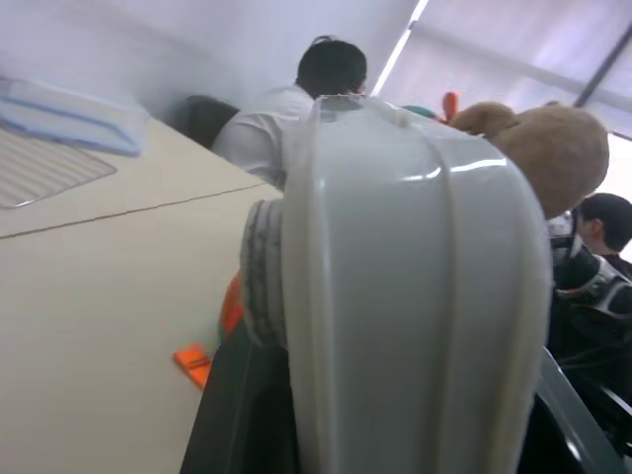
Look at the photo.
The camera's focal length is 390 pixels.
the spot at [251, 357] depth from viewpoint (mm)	62
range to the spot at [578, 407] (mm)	62
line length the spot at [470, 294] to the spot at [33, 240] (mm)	348
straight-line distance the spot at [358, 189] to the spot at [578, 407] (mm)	51
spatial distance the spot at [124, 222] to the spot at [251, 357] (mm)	379
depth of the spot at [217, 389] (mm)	61
